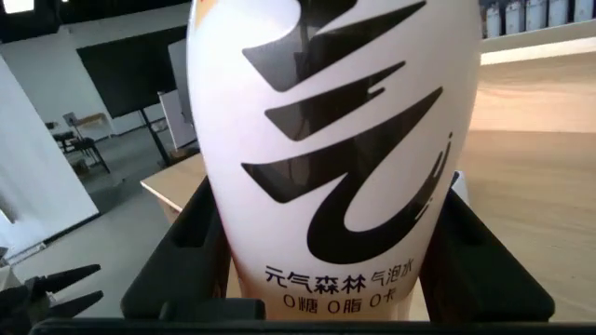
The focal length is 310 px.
### Work out how far the surface at <433, 226> is from the surface at <429, 234>. Report lengths in mm. Answer in JSON.
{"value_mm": 2}

### The surface at <524, 101> — depth? Report lengths in mm. Answer in JSON.
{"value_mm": 560}

### Distance from the surface at <577, 217> to the surface at <38, 287>? Report lengths in mm. Answer in JSON.
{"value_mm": 753}

### Please compute the straight-line distance between the surface at <524, 101> and the surface at <392, 296>. Report lengths in mm. Answer in JSON.
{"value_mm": 639}

### Does the gap between the lens and the surface at <577, 217> exceed 160 millimeters? Answer in JSON.
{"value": true}

### Camera-to-surface at <38, 287> range? Report lengths in mm. Answer in JSON.
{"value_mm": 473}

### What's the distance from my viewpoint to the surface at <433, 226>? Report lengths in mm. Answer in JSON.
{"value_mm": 79}

### Need to know if the surface at <313, 41> is further from the camera than the surface at <429, 234>. Answer in JSON.
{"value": false}

